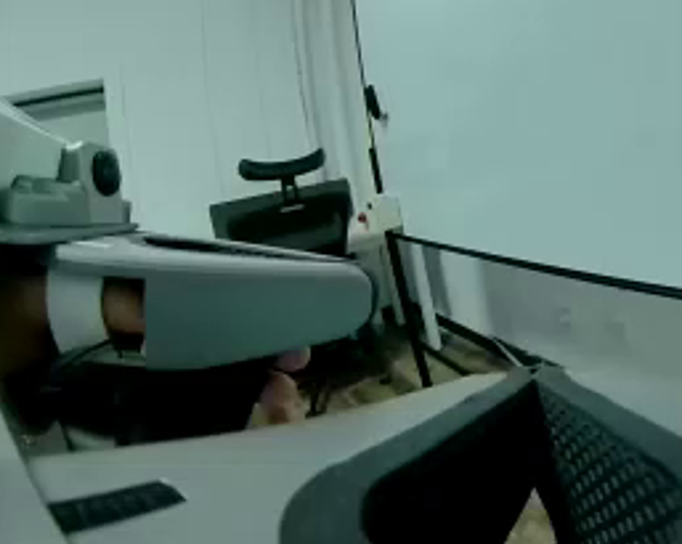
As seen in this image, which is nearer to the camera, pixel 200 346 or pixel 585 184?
pixel 200 346

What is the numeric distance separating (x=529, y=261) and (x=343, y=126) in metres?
1.906

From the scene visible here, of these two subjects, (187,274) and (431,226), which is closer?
(187,274)

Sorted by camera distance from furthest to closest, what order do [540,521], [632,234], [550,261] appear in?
[540,521] > [550,261] > [632,234]

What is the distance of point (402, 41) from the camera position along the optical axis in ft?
3.332

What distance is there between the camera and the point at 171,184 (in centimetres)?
241.4

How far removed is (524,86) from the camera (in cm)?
63.2

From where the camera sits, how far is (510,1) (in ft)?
1.939

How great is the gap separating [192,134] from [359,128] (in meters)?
0.978

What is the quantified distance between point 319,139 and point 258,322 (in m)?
2.496

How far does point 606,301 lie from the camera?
1.228m

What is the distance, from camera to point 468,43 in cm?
74.8

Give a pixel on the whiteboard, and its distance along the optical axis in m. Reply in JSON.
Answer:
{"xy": [529, 62], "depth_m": 0.600}

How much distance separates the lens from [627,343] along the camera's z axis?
1199 millimetres

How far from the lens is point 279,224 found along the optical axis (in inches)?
70.11

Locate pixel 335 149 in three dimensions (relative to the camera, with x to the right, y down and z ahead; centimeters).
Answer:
(-6.0, -73.7, 251.1)

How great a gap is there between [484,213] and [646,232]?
1.405 feet

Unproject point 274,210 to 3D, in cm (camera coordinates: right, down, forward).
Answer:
(-27.4, -24.1, 174.5)
